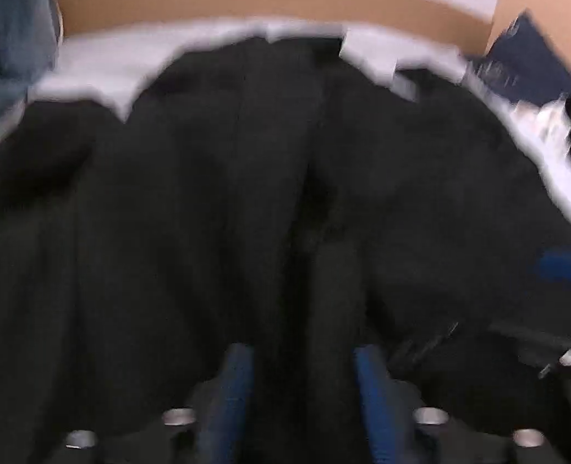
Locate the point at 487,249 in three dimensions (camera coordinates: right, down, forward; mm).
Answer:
(137, 9, 202)

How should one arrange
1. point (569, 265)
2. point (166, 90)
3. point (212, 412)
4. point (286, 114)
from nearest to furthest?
point (212, 412)
point (569, 265)
point (286, 114)
point (166, 90)

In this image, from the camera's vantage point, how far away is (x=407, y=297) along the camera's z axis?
173 millimetres

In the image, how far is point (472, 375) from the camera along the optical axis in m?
0.143

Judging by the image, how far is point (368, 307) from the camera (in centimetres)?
16.9

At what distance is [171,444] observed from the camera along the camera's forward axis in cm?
6.6

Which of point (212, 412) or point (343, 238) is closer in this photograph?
point (212, 412)

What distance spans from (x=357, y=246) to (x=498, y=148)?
0.687 feet

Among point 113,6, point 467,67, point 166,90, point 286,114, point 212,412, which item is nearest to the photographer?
point 212,412

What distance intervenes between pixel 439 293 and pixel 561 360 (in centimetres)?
8.5

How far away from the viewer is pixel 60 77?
476 mm

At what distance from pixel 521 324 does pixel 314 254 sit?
0.447 ft

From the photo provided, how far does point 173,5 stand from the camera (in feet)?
2.681

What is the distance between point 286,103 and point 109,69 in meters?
0.414

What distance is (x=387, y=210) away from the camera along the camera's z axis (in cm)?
22.1

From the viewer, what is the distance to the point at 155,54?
0.554m

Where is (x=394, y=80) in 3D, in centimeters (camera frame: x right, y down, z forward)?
(19.2, -27.8, 54.7)

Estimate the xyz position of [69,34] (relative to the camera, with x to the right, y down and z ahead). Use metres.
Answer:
(-0.685, -0.642, 0.775)

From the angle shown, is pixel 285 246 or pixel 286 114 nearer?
pixel 285 246

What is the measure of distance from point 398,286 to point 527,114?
0.705 meters

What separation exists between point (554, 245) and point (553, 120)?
579 millimetres

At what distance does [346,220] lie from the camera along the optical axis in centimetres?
20.6

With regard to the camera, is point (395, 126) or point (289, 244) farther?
point (395, 126)
